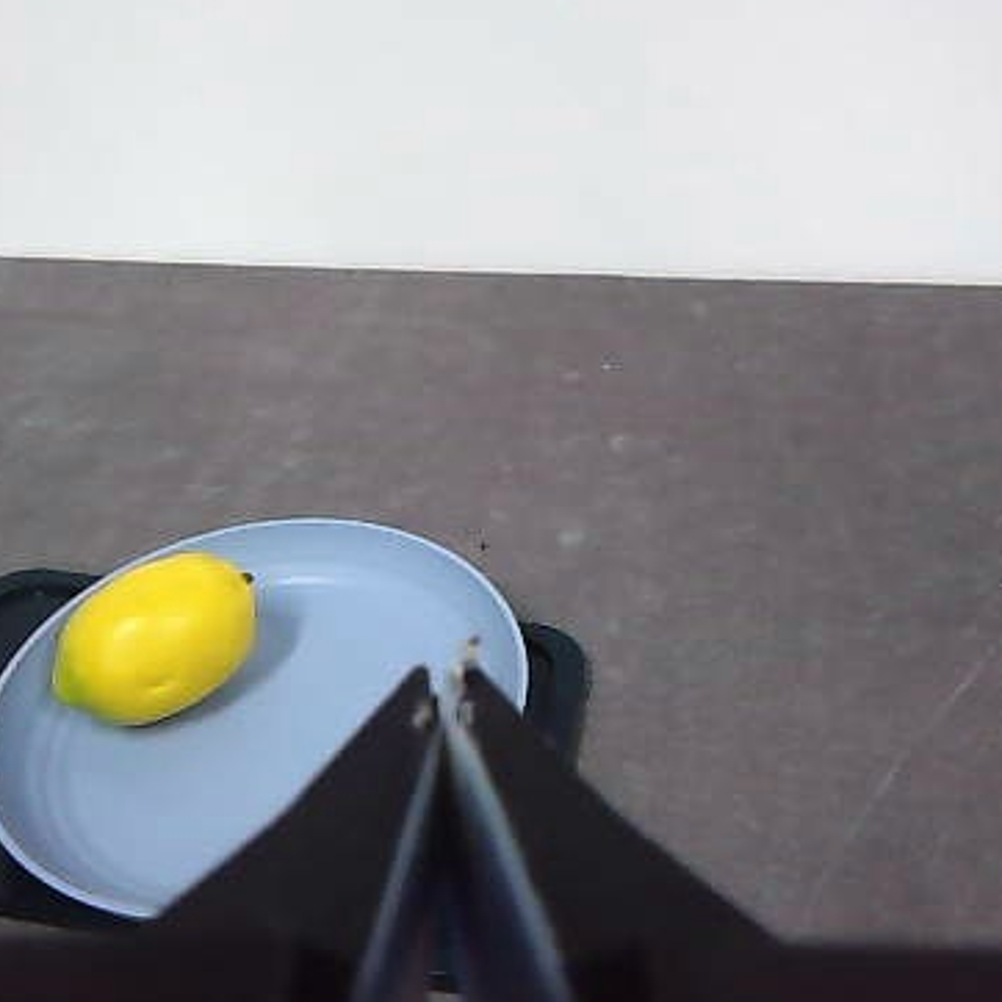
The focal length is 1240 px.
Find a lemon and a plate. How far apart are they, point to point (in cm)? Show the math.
Lemon: pixel (156, 635), depth ≈ 44.8 cm
Plate: pixel (264, 740), depth ≈ 46.3 cm
Difference in the image plane ≈ 5.5 cm
Depth difference = 46.3 - 44.8 = 1.5 cm
Straight-line distance = √(difference in the image plane² + depth difference²) = √(5.5² + 1.5²) = 5.7 cm
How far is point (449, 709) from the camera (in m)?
0.12
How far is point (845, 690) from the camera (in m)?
0.48
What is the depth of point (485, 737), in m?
0.11
